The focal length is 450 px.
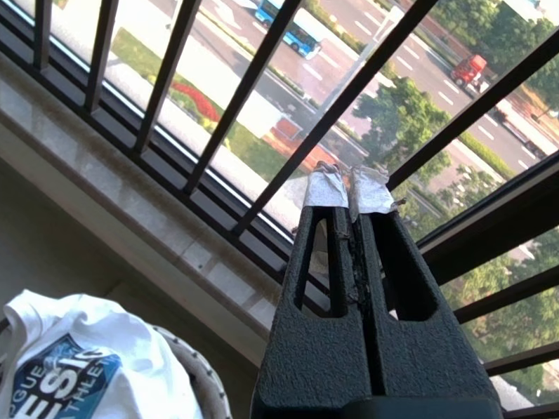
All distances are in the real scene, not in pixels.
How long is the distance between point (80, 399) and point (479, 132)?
1.862 feet

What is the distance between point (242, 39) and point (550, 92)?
35.9 centimetres

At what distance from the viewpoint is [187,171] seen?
77.9 cm

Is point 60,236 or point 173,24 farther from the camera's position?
point 60,236

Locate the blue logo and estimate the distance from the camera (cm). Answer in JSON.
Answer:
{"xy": [81, 370], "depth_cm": 58.3}

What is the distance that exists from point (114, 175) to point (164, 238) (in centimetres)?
13.9

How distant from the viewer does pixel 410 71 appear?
0.49 meters

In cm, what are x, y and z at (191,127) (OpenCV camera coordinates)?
(-13.4, -12.9, 73.0)

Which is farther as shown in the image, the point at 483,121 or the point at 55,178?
the point at 55,178

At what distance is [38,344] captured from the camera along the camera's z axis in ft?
1.98

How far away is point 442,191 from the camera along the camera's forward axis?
60.8 centimetres

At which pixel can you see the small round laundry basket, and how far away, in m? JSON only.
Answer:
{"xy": [199, 384], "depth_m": 0.680}

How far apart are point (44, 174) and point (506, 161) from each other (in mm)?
741

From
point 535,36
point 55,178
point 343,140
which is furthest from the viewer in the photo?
point 55,178

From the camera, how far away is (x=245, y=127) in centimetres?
66.4

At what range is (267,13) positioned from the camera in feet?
1.74

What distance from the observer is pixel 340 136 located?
59.1 cm

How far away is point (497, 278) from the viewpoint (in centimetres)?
64.3

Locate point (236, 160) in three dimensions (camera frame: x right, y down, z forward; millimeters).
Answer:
(-62, -76, 721)
